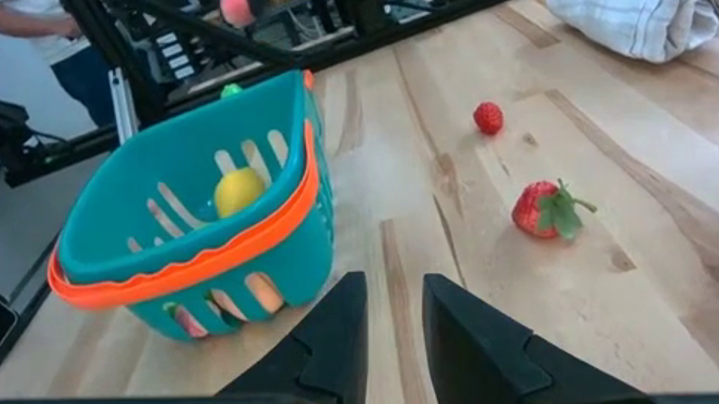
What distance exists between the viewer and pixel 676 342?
0.213 metres

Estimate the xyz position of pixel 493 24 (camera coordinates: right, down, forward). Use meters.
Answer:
(0.171, -0.226, 0.620)

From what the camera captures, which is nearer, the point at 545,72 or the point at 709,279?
the point at 709,279

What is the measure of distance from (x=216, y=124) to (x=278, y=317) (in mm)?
210

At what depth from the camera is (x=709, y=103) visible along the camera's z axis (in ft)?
1.118

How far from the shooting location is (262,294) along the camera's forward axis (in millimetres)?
287

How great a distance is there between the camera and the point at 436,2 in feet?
2.325

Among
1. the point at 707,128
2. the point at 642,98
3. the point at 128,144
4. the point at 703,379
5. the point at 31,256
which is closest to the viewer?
the point at 703,379

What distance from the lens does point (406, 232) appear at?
0.341m

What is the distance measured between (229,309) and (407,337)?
0.357 ft

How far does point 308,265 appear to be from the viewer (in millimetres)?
291

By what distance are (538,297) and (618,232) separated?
0.212 ft

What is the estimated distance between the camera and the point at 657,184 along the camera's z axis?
294 mm

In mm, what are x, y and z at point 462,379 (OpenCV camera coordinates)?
(17, 30, 81)

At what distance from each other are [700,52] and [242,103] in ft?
1.278

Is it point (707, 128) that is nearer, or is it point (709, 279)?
point (709, 279)

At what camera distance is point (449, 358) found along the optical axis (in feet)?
0.288

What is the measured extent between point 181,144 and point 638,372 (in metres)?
0.387

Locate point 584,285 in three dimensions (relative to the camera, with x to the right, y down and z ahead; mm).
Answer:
(119, 44, 254)

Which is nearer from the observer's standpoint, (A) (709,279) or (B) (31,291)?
(A) (709,279)

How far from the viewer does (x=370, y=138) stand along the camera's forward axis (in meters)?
0.482

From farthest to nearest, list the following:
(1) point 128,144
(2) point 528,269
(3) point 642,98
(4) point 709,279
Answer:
(1) point 128,144 > (3) point 642,98 > (2) point 528,269 > (4) point 709,279

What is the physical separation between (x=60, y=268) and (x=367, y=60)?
50.3 cm
